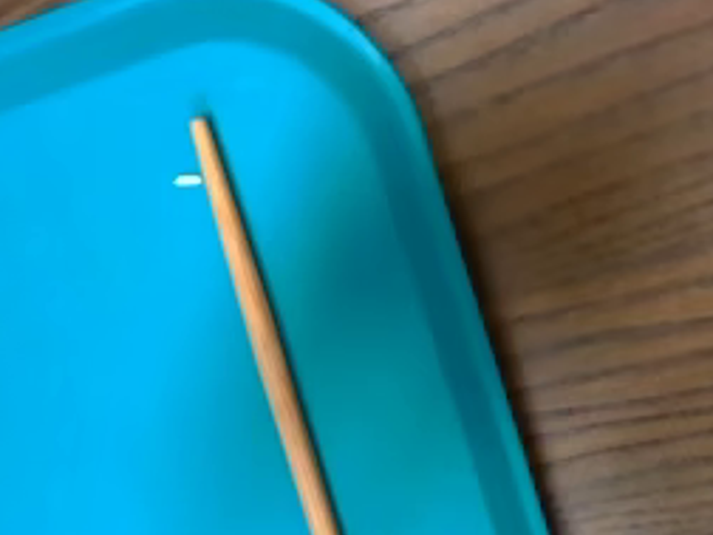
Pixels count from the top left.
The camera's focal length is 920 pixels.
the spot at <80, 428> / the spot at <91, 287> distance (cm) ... 4.0
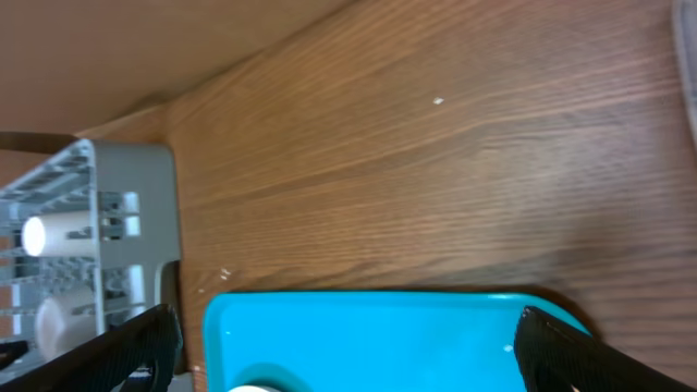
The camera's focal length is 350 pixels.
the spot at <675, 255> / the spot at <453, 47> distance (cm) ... 21.2
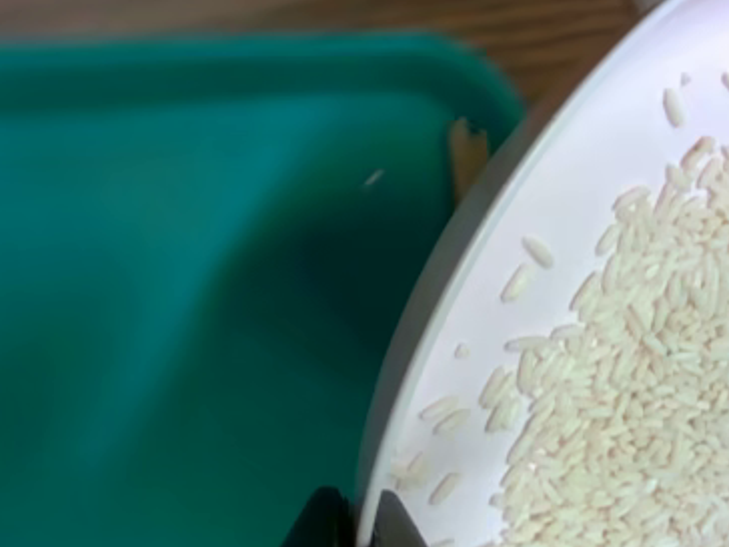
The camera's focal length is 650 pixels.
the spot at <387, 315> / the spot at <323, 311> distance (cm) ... 2.4
